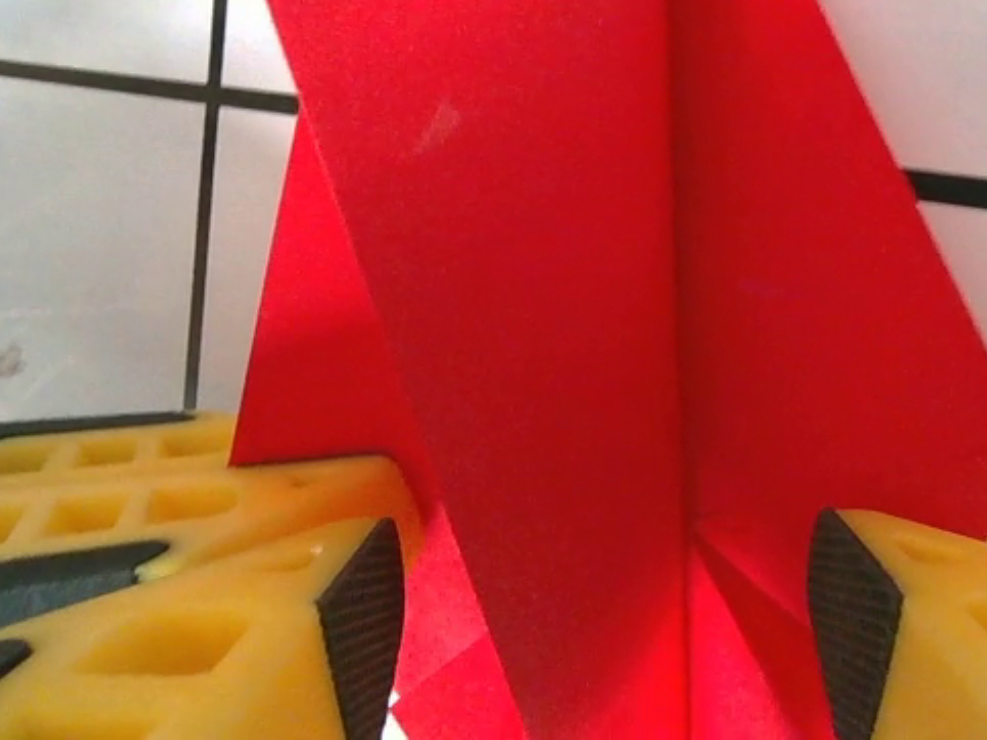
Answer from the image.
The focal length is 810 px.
### Approach-axis distance from fingertips to the red paper near 667,326, please.
A) 27 mm
B) 48 mm
A) 27 mm

### Within 40 mm, is the end effector aimed at the red paper near 667,326?
A) No
B) Yes
B) Yes

